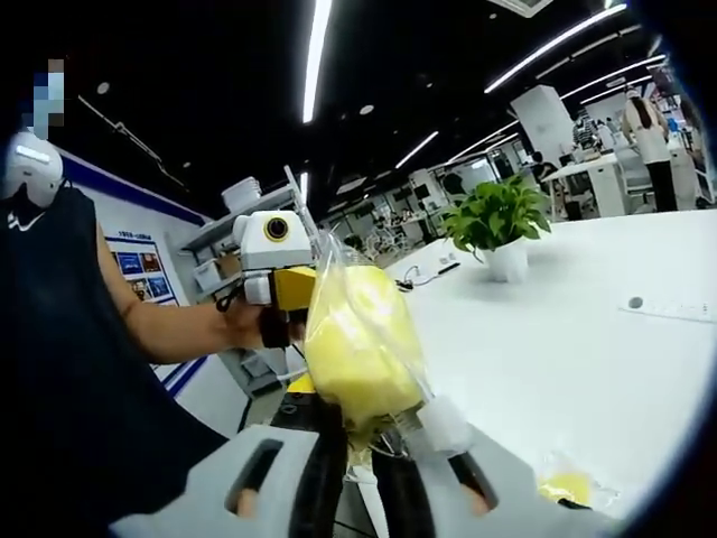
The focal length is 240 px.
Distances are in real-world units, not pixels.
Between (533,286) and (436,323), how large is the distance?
0.320m

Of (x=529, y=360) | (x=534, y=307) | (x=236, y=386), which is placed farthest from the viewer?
(x=236, y=386)

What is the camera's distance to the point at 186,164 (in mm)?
2217

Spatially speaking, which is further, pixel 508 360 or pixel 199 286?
pixel 199 286

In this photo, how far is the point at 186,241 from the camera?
6.827ft

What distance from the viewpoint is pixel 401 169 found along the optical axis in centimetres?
570.6

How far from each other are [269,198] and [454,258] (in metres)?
1.782

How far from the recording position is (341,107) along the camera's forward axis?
8.948ft

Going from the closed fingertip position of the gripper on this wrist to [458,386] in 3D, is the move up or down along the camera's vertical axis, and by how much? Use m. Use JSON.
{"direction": "down", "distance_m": 0.180}

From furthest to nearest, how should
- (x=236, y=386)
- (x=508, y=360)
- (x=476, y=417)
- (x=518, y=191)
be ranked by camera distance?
(x=236, y=386), (x=518, y=191), (x=508, y=360), (x=476, y=417)

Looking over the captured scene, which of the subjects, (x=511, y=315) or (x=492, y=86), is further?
(x=492, y=86)

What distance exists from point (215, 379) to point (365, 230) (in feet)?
15.467

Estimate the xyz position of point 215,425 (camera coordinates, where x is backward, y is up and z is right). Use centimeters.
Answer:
(-150.1, -149.3, -134.1)

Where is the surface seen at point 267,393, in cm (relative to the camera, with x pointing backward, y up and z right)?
(-241.7, -158.2, -113.7)

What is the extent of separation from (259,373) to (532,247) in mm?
3000

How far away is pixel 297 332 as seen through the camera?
0.780ft

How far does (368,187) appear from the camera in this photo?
5792mm

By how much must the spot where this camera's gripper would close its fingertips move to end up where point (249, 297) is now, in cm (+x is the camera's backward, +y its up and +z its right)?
(-5.2, 2.8, -10.3)

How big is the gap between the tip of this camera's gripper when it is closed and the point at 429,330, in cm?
57.8

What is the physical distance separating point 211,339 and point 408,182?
6.014 m

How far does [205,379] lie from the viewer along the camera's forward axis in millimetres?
1761

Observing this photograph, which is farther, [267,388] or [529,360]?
[267,388]

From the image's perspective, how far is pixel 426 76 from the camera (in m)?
2.478

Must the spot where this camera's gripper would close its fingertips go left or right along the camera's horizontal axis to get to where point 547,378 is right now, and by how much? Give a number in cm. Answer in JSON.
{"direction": "right", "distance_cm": 30.3}

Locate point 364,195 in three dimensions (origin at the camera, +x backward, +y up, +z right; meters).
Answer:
(-5.815, 1.752, 0.114)

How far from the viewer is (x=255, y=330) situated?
9.75 inches

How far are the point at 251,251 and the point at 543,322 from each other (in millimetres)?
563
